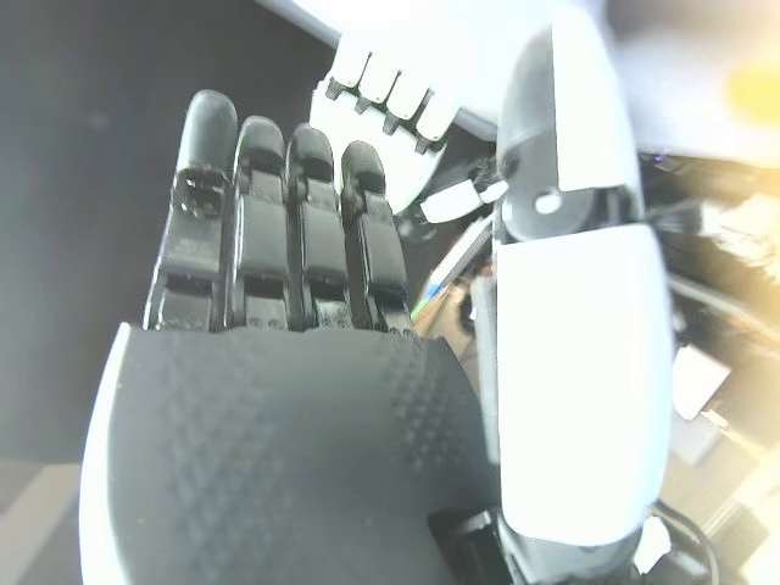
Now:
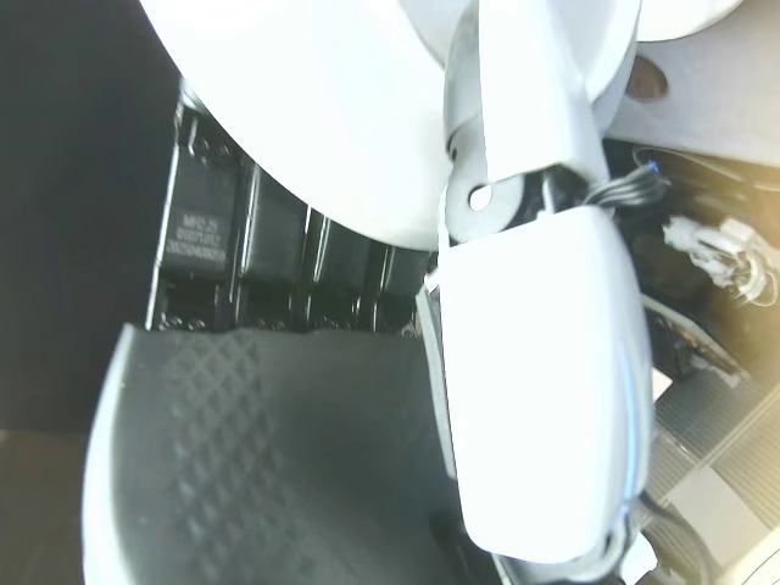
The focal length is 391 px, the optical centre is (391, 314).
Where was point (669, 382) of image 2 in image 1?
[727, 373]
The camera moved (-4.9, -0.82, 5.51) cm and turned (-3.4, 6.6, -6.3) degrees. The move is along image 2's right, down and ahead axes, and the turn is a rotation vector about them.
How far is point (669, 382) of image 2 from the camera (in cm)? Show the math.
In image 1: (727, 373)
Lens distortion: too large to triangulate
Estimated depth ~ 195.8 cm
